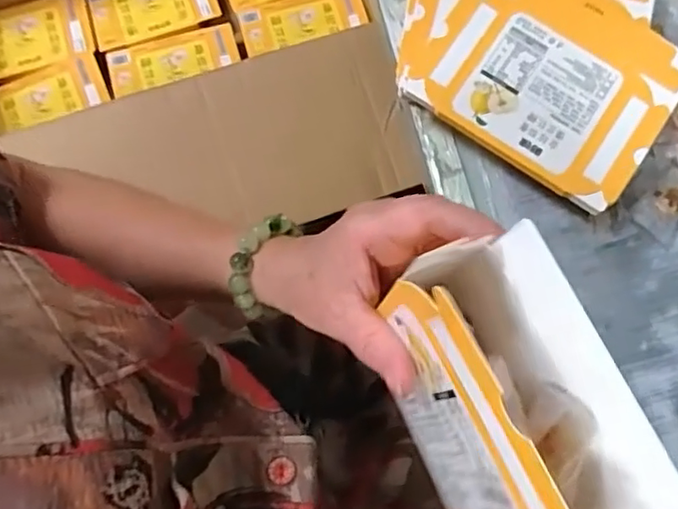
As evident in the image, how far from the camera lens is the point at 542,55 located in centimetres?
41.5

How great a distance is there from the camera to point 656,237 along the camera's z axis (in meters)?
0.400

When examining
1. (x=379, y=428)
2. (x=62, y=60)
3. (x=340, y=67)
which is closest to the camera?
(x=379, y=428)

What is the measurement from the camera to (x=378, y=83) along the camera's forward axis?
1.984 ft

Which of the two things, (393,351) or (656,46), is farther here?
(656,46)

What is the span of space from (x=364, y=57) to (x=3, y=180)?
1.230 feet

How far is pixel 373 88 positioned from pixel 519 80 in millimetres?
219

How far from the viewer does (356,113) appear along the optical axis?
0.622m

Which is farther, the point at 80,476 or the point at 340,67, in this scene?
the point at 340,67

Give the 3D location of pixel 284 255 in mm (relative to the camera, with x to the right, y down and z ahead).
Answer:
(-24, 1, 286)

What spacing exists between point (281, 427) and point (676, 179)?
0.333 metres

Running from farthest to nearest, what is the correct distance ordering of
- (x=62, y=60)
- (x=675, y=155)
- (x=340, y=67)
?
1. (x=62, y=60)
2. (x=340, y=67)
3. (x=675, y=155)

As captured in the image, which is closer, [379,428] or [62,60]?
[379,428]

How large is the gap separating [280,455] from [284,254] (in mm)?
95

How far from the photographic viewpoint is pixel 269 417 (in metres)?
0.291

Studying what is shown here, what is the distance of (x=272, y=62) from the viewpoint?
0.609 metres

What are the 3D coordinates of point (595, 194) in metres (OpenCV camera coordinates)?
(0.176, -0.041, 0.389)

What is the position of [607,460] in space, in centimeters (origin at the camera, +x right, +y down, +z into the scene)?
(9.1, 7.0, 19.0)

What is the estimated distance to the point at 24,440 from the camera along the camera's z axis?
0.667 ft

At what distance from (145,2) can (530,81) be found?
0.673 meters

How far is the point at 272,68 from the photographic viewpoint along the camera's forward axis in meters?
0.611

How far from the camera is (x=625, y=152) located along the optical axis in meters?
0.391

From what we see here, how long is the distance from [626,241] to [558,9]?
0.573 ft
